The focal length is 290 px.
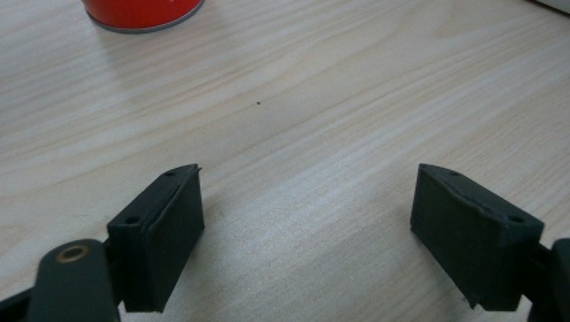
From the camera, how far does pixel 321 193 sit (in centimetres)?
11.3

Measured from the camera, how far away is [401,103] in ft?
0.446

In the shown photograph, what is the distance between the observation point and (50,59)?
0.145 m

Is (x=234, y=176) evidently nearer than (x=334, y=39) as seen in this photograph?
Yes

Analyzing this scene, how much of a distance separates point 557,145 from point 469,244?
0.315ft

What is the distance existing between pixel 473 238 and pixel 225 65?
0.415 ft

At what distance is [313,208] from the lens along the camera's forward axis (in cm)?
11.0

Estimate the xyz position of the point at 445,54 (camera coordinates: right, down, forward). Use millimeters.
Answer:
(85, -57, 153)

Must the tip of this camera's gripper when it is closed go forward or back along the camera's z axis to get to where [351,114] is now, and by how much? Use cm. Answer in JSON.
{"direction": "forward", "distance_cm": 1.9}

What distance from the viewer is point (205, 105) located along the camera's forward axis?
133 mm

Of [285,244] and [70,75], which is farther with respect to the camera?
[70,75]

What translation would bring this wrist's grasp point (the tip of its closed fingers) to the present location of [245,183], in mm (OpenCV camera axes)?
(-25, 1, 1)

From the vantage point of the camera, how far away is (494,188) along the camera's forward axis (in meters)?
0.116

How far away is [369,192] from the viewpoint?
0.374ft

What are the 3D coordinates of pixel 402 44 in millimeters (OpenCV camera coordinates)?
(63, -63, 156)

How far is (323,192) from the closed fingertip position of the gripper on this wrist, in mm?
7

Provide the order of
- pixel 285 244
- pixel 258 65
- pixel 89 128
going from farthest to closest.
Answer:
1. pixel 258 65
2. pixel 89 128
3. pixel 285 244

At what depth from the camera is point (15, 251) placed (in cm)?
10.0

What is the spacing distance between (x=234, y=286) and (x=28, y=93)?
0.132 meters

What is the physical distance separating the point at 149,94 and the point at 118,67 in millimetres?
26

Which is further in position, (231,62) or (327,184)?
(231,62)

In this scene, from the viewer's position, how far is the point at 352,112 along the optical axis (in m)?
0.133

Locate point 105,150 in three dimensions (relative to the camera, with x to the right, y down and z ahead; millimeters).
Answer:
(-75, -4, 121)

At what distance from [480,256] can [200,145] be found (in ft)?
0.336

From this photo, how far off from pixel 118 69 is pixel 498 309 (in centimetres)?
17.2

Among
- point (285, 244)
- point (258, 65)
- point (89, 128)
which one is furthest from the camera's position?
point (258, 65)

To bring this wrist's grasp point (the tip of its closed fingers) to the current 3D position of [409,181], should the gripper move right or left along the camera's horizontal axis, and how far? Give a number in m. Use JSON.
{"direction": "right", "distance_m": 0.040}
